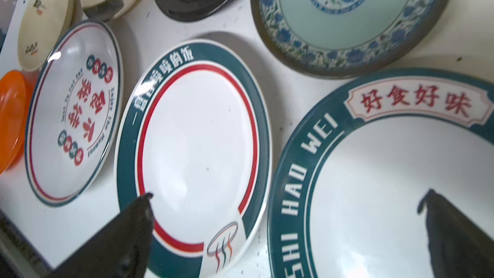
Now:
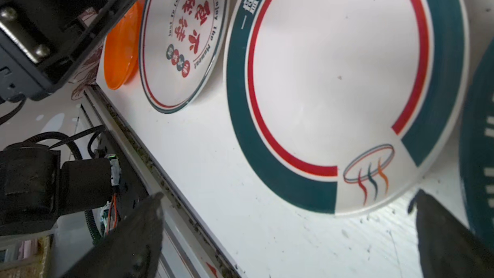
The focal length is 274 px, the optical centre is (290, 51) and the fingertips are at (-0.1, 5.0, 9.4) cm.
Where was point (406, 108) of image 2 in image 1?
[245, 194]
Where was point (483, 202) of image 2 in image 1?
[280, 258]
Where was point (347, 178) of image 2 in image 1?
[209, 252]
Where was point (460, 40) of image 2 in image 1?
[268, 148]
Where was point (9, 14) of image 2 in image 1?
out of view
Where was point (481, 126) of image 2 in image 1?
[279, 207]
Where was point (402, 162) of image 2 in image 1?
[241, 235]
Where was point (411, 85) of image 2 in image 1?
[248, 176]
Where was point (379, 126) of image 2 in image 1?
[230, 208]
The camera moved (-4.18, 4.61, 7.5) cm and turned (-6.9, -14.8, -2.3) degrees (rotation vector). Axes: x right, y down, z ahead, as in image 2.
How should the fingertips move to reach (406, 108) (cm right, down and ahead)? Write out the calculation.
Same point in image 1: (245, 194)
Lens distortion: small
Corrected for the turn = (245, 194) rotated by (6.9, 14.8, 2.3) degrees = (312, 153)
Disparity in x = 312 - 406 = -94 px
Pixels from centre = 312 - 290 = 22 px
Depth = (focal length * move right - pixels from centre * move ahead) / disparity = (274 * (-4.18) - 22 * 7.5) / (-94) = (-1145.32 - 165) / (-94) = -1310.32 / (-94) = 13.9 cm
Right of the camera ~ 5.9 cm
Down from the camera ~ 2.7 cm
Offset = (right, down, depth) - fingertips = (5.9, 2.7, 13.9) - (-0.1, 5.0, 9.4) = (6.0, -2.3, 4.5) cm
Between the fingers? no
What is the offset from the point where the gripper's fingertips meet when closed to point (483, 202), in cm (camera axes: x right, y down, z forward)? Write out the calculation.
Same point in image 1: (280, 258)
Lens distortion: small
Corrected for the turn = (280, 258) rotated by (6.9, 14.8, 2.3) degrees = (343, 214)
Disparity in x = 343 - 483 = -140 px
Pixels from centre = 343 - 290 = 53 px
Depth = (focal length * move right - pixels from centre * move ahead) / disparity = (274 * (-4.18) - 53 * 7.5) / (-140) = (-1145.32 - 397.5) / (-140) = -1542.82 / (-140) = 11.0 cm
Right of the camera ~ 7.7 cm
Down from the camera ~ 5.6 cm
Offset = (right, down, depth) - fingertips = (7.7, 5.6, 11.0) - (-0.1, 5.0, 9.4) = (7.8, 0.6, 1.6) cm
Between the fingers? no
